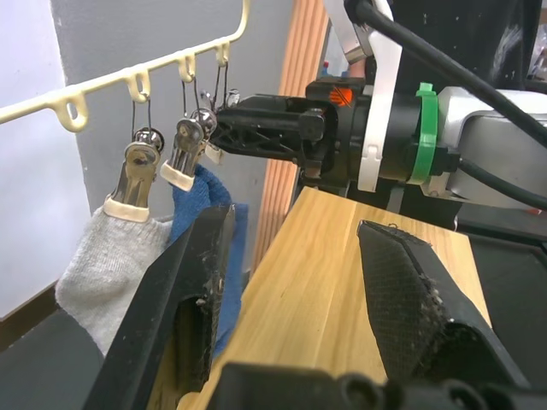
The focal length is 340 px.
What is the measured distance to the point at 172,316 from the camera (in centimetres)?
5.9

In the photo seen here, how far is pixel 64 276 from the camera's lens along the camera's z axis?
14.9 centimetres

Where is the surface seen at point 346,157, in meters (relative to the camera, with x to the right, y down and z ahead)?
(0.036, -0.023, 0.169)

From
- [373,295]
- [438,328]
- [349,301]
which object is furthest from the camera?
[349,301]

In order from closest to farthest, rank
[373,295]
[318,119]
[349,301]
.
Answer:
[373,295], [318,119], [349,301]

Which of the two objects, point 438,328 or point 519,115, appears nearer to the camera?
point 438,328

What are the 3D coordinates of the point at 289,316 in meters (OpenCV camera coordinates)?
(0.017, 0.126, 0.374)

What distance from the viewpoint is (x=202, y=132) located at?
0.161 meters

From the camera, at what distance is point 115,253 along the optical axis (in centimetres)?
15.5

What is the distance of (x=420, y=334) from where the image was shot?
6.5 centimetres

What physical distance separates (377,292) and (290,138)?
9.4 cm

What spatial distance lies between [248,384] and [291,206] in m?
0.528

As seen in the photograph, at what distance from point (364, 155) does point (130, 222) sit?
0.381ft

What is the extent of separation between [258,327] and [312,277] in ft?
0.339

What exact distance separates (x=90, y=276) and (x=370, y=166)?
14.1 cm

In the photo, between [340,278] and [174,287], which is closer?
[174,287]

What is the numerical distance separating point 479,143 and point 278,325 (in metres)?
0.278

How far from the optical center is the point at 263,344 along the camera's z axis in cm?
34.2

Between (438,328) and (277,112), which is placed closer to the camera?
(438,328)

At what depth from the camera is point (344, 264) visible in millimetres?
452

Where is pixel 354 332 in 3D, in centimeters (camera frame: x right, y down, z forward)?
(8.6, 13.9, 35.9)

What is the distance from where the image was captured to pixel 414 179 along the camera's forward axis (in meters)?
0.165

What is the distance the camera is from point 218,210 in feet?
0.296
